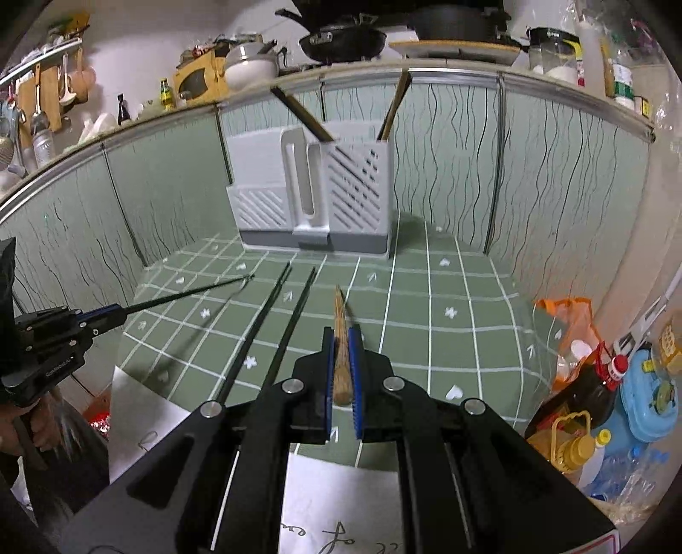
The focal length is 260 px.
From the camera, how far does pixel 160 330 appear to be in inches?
11.04

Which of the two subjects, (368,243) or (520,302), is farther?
(368,243)

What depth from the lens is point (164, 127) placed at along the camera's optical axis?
0.603 metres

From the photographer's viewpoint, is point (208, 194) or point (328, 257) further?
point (208, 194)

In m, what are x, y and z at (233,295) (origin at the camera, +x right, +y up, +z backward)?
(-0.137, -0.030, -0.326)

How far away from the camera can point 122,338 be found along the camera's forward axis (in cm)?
26.7

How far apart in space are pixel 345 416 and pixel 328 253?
23.9 centimetres

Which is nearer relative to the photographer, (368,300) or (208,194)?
(368,300)

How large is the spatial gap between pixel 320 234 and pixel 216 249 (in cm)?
21.1

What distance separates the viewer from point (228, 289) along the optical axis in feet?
1.103

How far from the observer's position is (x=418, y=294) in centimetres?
29.8

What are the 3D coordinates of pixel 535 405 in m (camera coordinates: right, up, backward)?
(0.209, -0.140, -0.191)

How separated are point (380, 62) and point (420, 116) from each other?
17.4cm

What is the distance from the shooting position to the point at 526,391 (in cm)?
18.2

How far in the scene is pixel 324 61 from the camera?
0.745m

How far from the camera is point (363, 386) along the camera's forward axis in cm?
8.2

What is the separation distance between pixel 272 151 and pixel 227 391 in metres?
0.300

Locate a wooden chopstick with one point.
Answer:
(341, 341)
